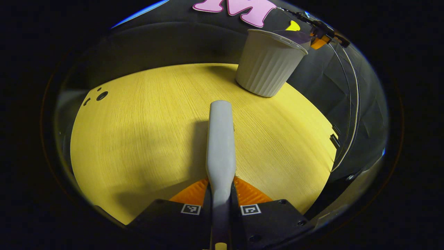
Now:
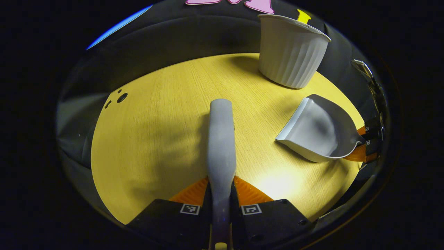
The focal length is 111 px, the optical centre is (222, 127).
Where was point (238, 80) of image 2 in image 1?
[217, 88]
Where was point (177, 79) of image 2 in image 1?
[161, 82]
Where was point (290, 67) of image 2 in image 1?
[265, 79]
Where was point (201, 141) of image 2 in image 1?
[189, 140]
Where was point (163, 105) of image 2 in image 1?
[148, 106]
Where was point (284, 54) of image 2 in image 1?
[262, 67]
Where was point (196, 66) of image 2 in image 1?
[178, 71]
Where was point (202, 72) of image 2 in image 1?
[184, 77]
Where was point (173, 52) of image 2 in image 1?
[160, 55]
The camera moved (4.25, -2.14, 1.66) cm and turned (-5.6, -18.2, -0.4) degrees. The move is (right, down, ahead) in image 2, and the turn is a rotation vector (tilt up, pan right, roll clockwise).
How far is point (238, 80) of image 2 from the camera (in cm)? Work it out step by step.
Same point in image 1: (217, 88)
Lens distortion: too large to triangulate
Estimated depth ~ 28.6 cm
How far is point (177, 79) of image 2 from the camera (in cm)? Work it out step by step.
Same point in image 1: (161, 82)
Lens distortion: too large to triangulate
Estimated depth ~ 29.2 cm
